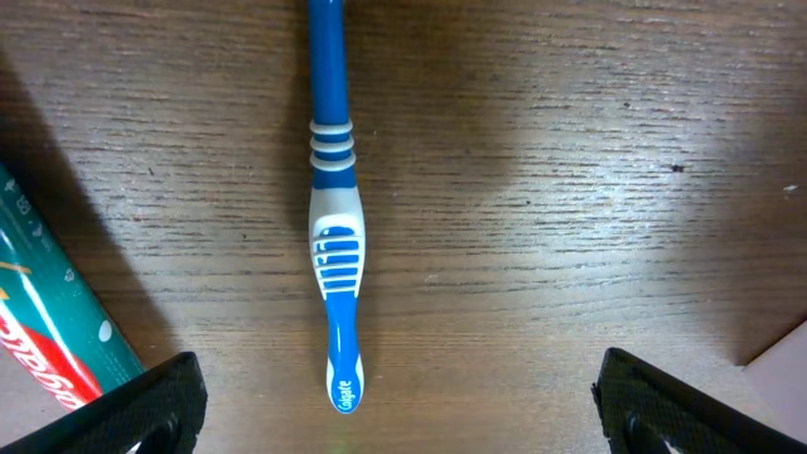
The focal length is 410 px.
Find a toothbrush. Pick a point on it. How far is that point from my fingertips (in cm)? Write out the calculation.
Where the fingertips would meet: pixel (401, 372), depth: about 9.5 cm
Toothbrush: pixel (334, 212), depth: about 8.7 cm
Ahead = object depth - fingertip depth = 8.7 - 9.5 = -0.8 cm
Right of the fingertips: about -1.4 cm
Down from the fingertips: about -3.7 cm
Straight-line distance = sqrt(ahead^2 + right^2 + down^2) = sqrt((-0.8)^2 + (-1.4)^2 + (-3.7)^2) = 4.0 cm
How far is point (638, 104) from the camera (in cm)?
8.9
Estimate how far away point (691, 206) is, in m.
0.111
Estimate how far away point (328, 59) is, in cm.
7.3
